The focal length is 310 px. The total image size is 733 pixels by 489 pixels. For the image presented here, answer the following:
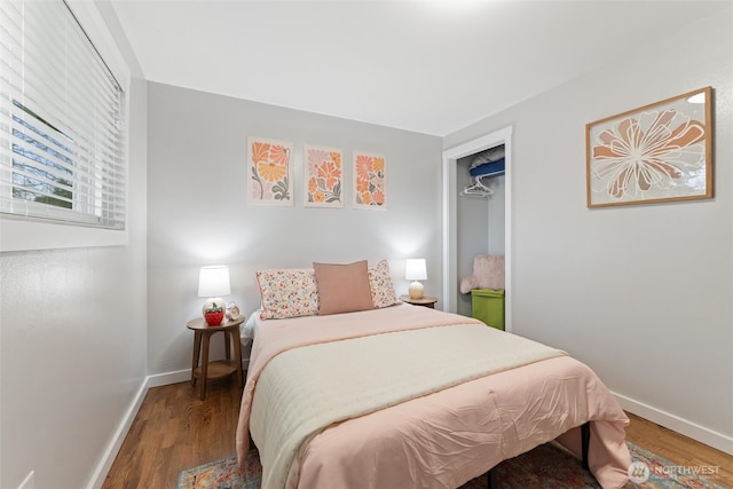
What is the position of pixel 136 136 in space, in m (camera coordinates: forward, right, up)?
(2.26, -1.67, 0.78)

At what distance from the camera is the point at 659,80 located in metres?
2.05

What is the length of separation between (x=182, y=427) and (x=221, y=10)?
2.58m

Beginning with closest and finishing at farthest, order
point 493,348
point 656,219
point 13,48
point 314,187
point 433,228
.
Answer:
point 13,48
point 493,348
point 656,219
point 314,187
point 433,228

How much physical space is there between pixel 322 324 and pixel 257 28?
6.45 feet

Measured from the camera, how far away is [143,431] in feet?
6.45

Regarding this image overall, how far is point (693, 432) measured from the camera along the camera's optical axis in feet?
6.23

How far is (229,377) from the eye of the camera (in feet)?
9.11

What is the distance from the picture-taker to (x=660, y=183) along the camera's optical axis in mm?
2045

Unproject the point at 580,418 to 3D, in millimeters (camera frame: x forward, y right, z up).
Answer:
(1492, 1027, -837)

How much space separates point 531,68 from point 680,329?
2.08 m

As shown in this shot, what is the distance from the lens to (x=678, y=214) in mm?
1974

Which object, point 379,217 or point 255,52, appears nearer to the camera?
point 255,52

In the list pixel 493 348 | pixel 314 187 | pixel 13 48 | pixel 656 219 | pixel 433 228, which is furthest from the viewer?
pixel 433 228

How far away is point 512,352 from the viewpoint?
1647 millimetres

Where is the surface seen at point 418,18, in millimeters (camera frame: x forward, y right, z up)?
(1859, 312, 1351)

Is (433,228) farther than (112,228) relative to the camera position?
Yes

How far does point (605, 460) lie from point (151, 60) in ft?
12.4

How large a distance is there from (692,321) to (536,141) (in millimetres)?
1738

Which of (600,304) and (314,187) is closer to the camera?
(600,304)

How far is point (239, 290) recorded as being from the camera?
2857 mm

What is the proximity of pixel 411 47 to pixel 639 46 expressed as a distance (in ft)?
5.10

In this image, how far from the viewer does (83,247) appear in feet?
4.39
